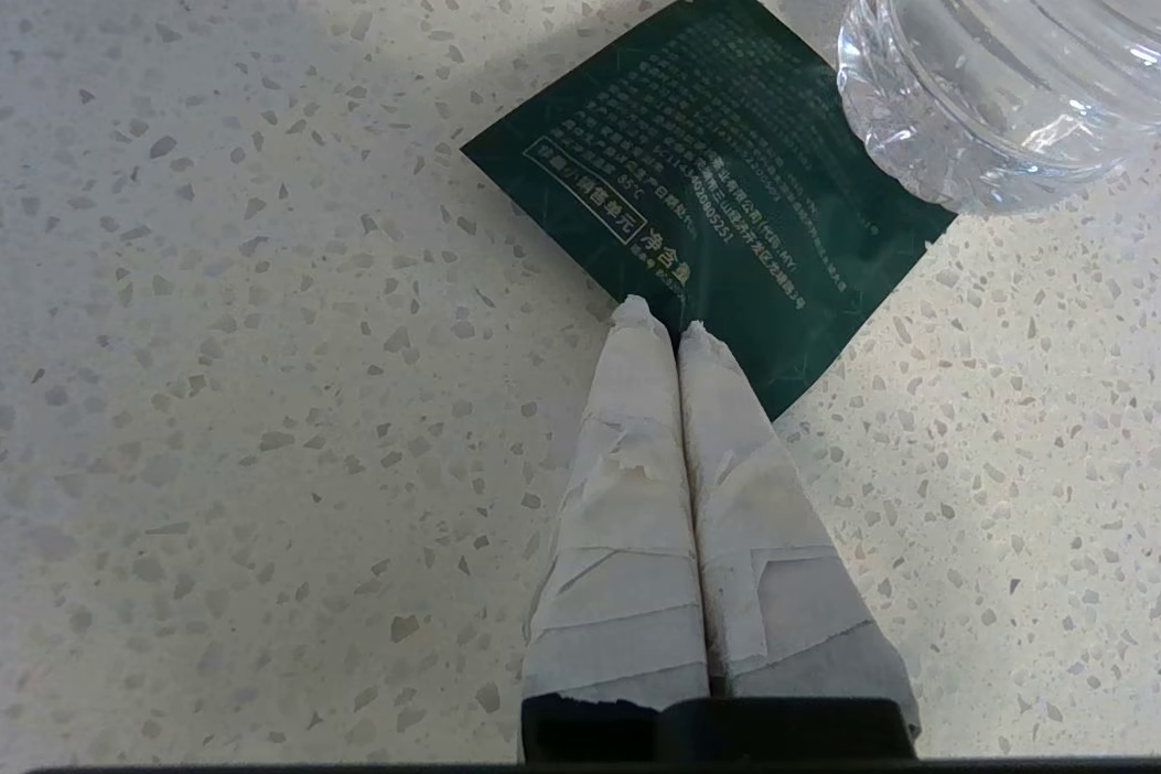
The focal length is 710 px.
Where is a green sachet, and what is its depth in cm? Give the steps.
Pixel: (707, 210)
Endpoints: (592, 56), (866, 322)
Span in pixels = √((866 - 592)² + (322 - 56)²) = 382 px
Actual span ≈ 7.5 cm
Distance from the camera = focal length × actual span / span in pixels = 710 × 7.5 / 382 = 13.9 cm
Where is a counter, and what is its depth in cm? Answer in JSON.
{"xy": [180, 386], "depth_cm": 10.9}
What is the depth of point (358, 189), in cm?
12.4
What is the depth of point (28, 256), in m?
0.109
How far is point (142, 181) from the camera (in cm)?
11.6
